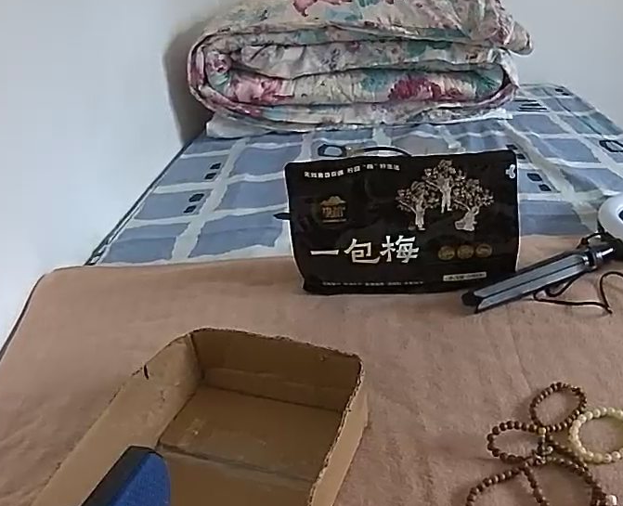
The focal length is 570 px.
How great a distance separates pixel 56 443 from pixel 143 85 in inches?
31.01

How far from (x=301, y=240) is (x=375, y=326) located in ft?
0.392

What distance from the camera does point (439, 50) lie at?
1.159 metres

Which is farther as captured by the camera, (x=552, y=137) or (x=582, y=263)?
(x=552, y=137)

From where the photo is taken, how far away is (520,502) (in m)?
0.355

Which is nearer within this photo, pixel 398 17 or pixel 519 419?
pixel 519 419

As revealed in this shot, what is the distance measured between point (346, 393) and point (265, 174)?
0.651 metres

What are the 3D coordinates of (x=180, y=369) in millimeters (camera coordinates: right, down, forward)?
(-114, 97, 477)

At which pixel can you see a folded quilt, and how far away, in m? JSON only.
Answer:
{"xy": [356, 48], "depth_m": 1.179}

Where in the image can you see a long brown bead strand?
(532,480)

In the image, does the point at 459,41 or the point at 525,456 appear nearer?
the point at 525,456

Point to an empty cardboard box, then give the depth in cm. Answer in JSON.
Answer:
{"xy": [216, 480], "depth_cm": 40.3}

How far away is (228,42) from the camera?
115.2 centimetres

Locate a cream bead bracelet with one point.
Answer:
(602, 434)

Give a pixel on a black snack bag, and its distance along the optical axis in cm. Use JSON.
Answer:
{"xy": [404, 223], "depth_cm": 58.2}

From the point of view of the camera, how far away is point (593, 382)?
1.480 feet

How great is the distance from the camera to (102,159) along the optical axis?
892 mm

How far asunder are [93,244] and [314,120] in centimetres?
58.5

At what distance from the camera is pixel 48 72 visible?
72.3 cm

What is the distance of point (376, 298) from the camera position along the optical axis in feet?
2.007

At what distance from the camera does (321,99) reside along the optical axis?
1.216 meters

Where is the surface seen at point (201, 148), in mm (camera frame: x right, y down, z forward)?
(-246, -233, 1246)
